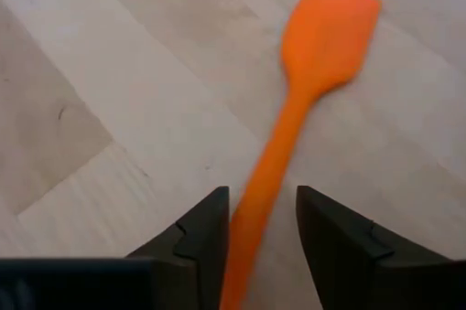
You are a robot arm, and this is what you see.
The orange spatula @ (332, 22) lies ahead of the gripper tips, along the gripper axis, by 54 millimeters.
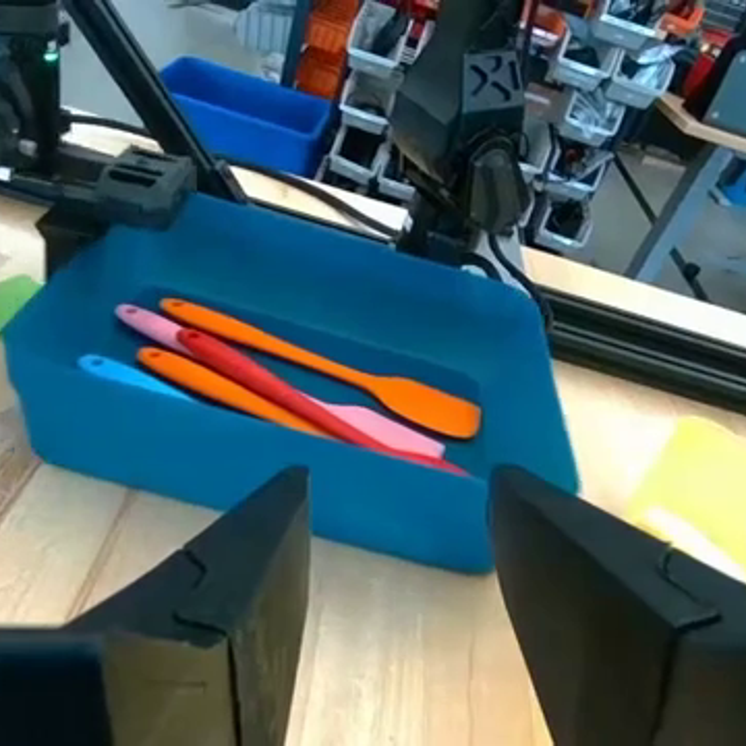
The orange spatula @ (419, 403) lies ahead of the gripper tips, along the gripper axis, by 275 millimeters.
